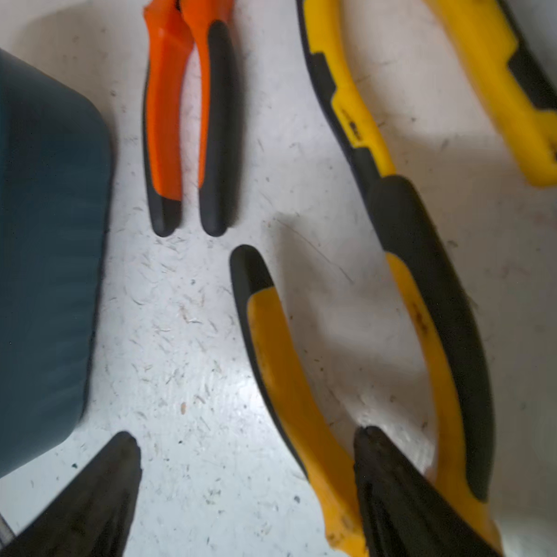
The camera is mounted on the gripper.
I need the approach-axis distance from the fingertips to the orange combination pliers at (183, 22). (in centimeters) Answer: The orange combination pliers at (183, 22): 11.7 cm.
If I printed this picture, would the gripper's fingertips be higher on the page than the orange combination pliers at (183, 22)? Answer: No.
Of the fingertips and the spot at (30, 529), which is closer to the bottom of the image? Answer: The spot at (30, 529) is closer to the bottom edge than the fingertips.
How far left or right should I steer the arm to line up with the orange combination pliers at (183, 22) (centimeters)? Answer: 3.3 cm to the left, roughly.
